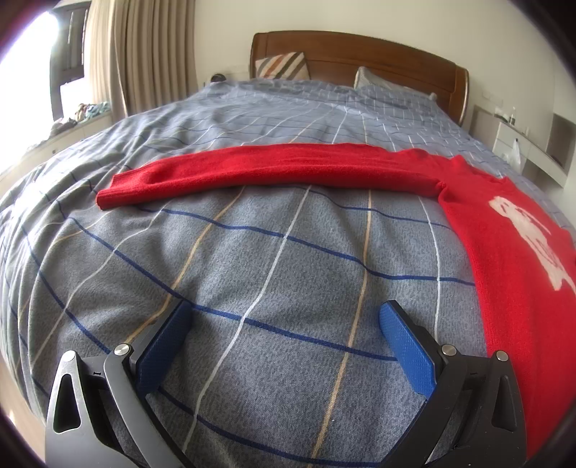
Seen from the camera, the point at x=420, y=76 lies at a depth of 43 in.
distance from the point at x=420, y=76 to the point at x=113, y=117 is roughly 93 in
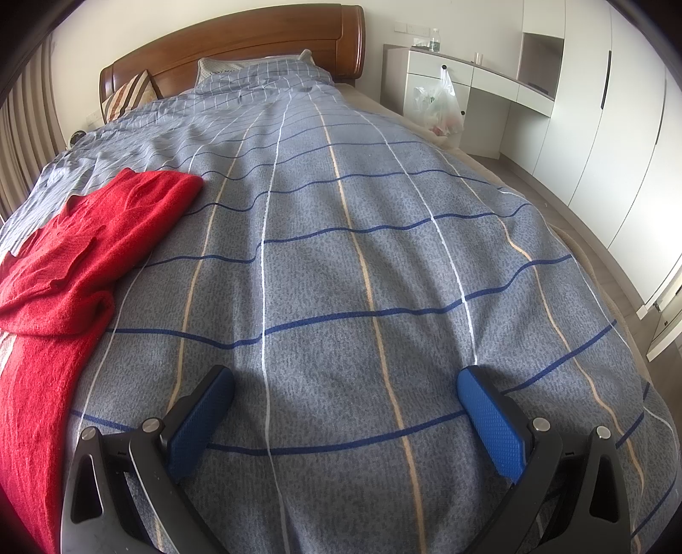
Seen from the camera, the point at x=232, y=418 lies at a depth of 3 in.
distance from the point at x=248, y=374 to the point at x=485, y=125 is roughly 93 in
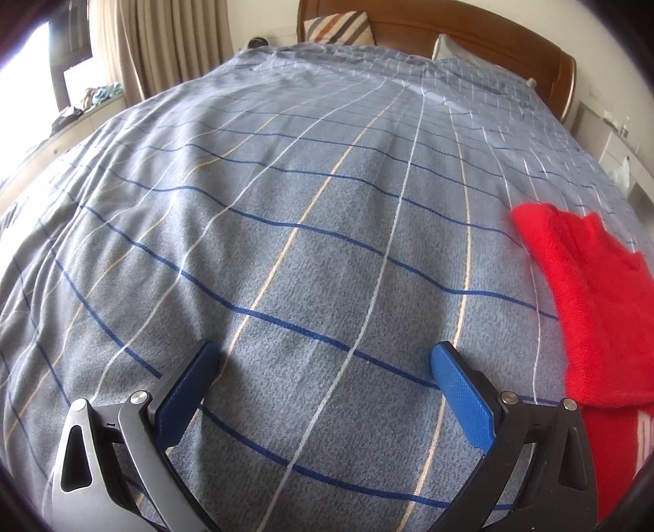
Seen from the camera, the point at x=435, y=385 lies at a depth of 3 in.
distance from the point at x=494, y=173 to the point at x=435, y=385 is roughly 8 in
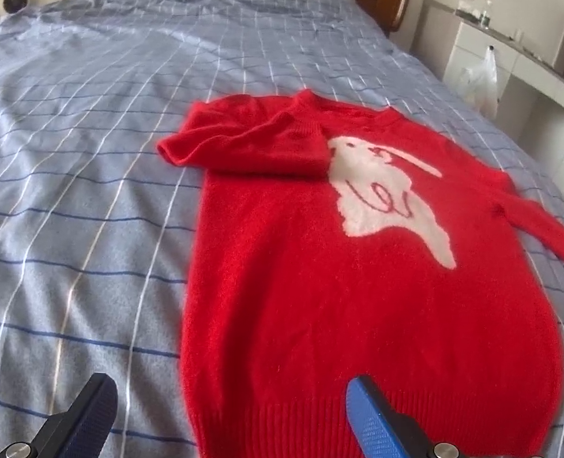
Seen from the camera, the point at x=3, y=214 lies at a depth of 9 in.
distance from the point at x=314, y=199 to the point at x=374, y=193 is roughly 3 in
